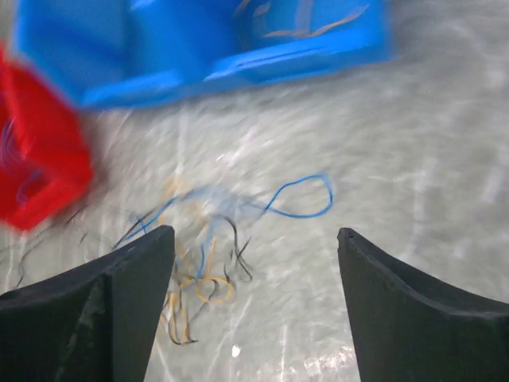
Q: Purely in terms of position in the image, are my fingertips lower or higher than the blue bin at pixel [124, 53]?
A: Lower.
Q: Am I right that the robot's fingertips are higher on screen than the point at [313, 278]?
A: Yes.
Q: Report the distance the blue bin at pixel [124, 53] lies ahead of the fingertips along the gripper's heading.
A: 28.7 centimetres.
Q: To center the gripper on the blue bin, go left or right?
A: Left.
